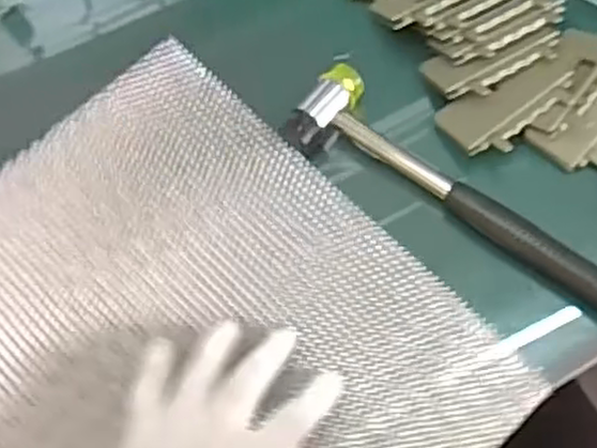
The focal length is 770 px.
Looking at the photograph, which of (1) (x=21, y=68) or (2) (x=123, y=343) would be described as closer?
(2) (x=123, y=343)

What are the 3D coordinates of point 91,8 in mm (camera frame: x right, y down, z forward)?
(-295, -312, 1281)

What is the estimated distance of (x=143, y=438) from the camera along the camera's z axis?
1.338 feet

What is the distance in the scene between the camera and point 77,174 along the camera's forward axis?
519 millimetres

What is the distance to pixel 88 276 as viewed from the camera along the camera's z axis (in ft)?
1.609

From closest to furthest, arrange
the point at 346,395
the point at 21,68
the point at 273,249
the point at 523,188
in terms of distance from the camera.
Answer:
the point at 346,395
the point at 273,249
the point at 523,188
the point at 21,68

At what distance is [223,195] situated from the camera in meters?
0.503

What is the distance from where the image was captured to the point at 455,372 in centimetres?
42.3

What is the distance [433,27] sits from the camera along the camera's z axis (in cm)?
50.8

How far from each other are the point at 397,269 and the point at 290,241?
0.222ft

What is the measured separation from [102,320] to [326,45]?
75.9 centimetres

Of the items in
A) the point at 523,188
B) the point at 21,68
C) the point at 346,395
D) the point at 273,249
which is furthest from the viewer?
the point at 21,68

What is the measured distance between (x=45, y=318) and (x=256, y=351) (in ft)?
0.419

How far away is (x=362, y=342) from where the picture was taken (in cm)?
44.3

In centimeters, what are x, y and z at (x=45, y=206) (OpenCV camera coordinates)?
(-15.0, -0.7, 51.4)

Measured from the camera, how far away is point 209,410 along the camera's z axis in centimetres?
41.2

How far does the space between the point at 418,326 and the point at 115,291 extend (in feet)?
0.596

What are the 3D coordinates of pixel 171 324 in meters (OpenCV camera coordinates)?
(-0.073, 0.060, 0.471)

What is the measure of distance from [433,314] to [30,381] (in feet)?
0.749

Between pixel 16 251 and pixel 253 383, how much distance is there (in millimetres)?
173

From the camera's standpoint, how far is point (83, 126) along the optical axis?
1.744ft

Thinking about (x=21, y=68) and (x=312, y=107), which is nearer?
(x=312, y=107)

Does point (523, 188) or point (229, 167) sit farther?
point (523, 188)
